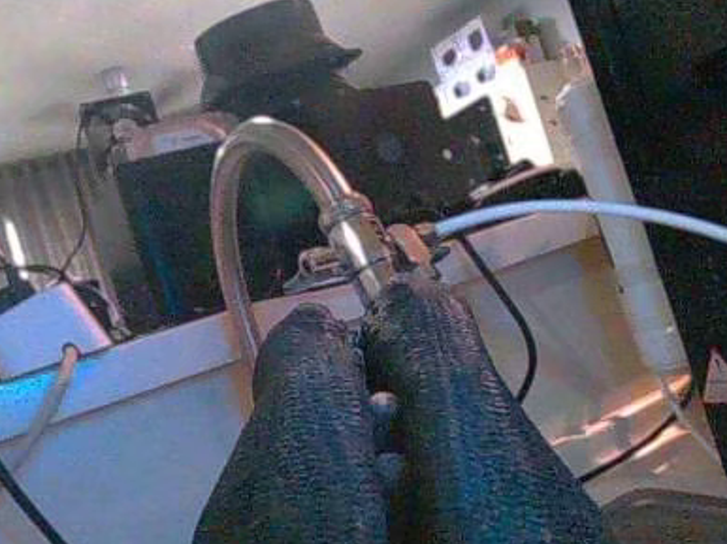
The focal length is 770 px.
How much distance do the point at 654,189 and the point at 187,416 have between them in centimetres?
36.6

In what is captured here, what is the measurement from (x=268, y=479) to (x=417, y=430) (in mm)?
15

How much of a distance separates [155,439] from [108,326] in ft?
0.28

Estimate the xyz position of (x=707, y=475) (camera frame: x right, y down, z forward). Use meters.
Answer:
(0.256, 0.153, 0.586)

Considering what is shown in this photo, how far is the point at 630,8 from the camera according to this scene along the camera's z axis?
531 mm

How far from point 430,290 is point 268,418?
0.03 metres

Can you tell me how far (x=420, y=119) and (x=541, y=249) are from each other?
6.36 inches

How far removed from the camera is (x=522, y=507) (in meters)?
0.06

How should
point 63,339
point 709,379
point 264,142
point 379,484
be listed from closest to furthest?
1. point 379,484
2. point 264,142
3. point 63,339
4. point 709,379

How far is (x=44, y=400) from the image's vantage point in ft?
1.48

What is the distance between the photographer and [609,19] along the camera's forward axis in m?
0.55

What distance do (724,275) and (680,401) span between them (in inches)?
4.84

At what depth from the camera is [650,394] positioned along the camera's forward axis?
0.70 meters

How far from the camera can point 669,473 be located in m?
0.61

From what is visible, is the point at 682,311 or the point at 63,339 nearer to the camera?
the point at 63,339

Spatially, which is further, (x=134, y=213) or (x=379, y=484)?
(x=134, y=213)

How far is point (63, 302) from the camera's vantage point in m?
0.45

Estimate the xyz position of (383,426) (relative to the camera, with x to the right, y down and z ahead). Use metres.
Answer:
(0.002, 0.015, 0.075)

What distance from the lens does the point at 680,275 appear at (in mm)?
552

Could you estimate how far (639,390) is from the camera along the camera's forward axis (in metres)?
0.71

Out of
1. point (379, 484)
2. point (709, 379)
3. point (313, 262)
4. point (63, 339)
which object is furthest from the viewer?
point (709, 379)

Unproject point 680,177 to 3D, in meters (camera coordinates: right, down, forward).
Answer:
(0.215, -0.063, 0.537)
